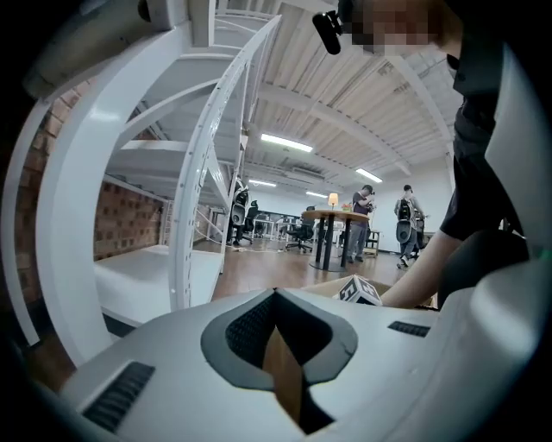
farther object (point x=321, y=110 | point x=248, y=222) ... point x=248, y=222
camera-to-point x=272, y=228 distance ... 15.2 ft
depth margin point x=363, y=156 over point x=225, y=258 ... 5.9 ft
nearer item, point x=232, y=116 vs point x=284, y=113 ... point x=232, y=116
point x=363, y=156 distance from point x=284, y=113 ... 8.9 ft
